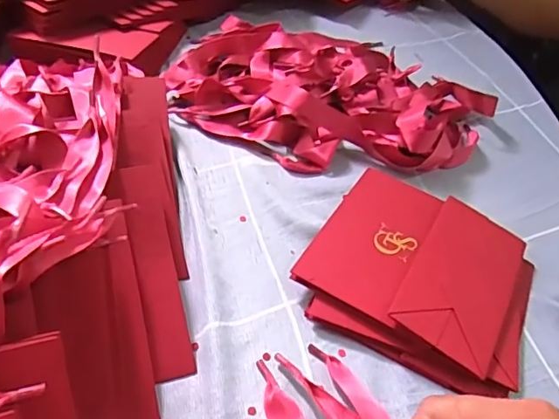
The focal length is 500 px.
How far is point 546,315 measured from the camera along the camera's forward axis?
1.224 ft

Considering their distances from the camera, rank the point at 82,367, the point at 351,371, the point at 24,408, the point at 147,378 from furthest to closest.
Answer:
the point at 351,371, the point at 147,378, the point at 82,367, the point at 24,408

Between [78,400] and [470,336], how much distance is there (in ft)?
0.784

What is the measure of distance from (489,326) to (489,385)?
0.131 feet

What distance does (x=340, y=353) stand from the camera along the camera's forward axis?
335 millimetres

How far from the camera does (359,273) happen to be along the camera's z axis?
357 mm

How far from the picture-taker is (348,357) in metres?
0.335

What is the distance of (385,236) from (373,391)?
117mm

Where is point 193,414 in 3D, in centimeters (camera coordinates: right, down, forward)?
(-5.1, 12.1, 29.7)

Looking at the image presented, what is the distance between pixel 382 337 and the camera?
1.085 feet

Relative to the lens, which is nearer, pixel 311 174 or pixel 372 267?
pixel 372 267

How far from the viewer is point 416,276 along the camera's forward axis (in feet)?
1.189

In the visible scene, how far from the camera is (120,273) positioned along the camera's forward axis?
11.49 inches

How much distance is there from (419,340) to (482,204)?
0.192m

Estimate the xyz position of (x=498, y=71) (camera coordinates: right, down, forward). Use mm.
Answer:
(275, -174, 642)

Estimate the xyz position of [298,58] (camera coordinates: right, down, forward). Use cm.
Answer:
(2.0, -16.1, 53.9)

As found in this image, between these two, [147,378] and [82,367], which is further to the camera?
[147,378]

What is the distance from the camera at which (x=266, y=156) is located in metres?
0.463

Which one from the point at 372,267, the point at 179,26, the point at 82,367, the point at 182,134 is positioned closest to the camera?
the point at 82,367

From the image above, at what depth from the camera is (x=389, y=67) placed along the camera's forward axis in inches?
22.29

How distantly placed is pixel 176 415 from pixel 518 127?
45.7 cm

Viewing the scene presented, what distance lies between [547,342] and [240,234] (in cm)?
23.4

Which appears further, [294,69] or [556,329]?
[294,69]
